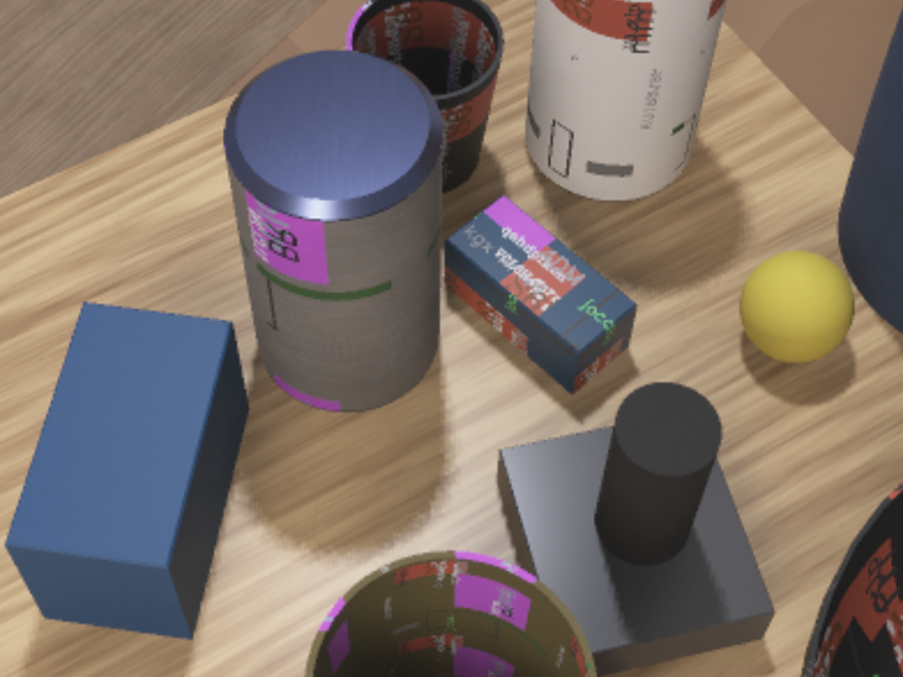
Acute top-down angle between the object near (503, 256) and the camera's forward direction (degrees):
45
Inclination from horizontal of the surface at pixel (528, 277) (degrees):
0
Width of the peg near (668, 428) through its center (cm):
3.1
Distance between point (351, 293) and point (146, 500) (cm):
8.9
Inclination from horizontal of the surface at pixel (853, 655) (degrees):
49
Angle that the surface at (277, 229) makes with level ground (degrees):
90
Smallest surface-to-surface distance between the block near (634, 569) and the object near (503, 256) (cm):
2.6
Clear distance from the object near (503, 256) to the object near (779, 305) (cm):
3.8
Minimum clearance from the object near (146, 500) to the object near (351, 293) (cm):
1.2
